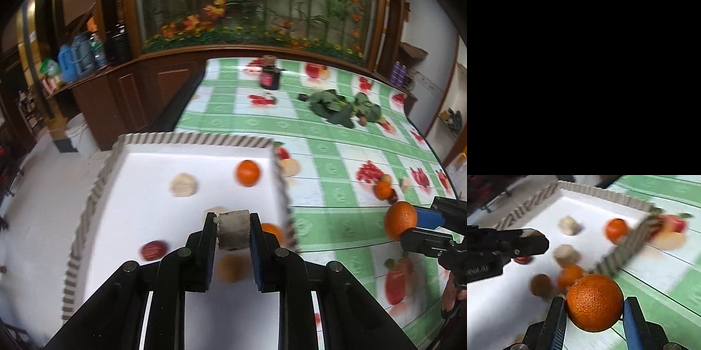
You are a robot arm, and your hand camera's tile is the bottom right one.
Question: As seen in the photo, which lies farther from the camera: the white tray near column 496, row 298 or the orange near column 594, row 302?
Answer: the white tray

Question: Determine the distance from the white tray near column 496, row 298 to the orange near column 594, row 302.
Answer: 23.7 cm

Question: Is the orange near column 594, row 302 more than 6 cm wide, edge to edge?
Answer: no

